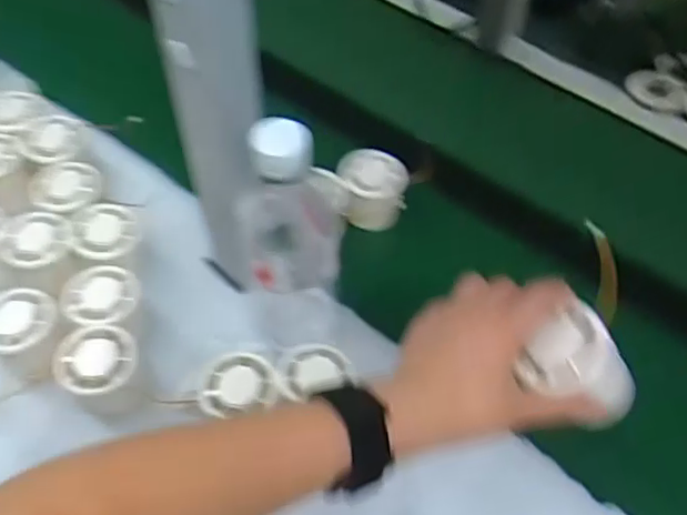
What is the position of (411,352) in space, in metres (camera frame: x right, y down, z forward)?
(0.039, 0.055, 0.394)

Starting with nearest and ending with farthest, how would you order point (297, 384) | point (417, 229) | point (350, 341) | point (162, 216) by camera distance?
point (297, 384), point (350, 341), point (162, 216), point (417, 229)

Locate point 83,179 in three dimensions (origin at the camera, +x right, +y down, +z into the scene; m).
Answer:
(-0.229, -0.069, 0.598)

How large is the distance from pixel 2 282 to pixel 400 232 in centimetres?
37.7

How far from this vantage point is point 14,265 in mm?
547

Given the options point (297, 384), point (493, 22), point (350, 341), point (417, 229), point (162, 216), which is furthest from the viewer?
point (493, 22)

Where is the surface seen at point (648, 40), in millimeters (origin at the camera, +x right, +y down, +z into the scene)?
(367, -261, 820)

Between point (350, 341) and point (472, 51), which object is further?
point (472, 51)

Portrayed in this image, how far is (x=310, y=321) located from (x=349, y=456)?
234 mm

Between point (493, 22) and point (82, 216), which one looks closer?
point (82, 216)

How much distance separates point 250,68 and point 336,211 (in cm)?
21.0

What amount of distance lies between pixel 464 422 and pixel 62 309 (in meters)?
0.329

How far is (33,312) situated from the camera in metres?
0.522

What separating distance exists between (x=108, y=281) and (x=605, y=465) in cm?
58.6

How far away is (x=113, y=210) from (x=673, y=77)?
0.644m

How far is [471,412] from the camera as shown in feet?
1.204

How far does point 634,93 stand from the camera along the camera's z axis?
2.585ft

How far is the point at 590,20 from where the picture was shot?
0.825 meters

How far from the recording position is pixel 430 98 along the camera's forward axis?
0.905 metres

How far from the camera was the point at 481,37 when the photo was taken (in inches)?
32.42

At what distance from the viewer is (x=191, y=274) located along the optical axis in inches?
23.82

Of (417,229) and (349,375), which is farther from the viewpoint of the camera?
(417,229)

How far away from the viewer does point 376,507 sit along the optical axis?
1.560 ft
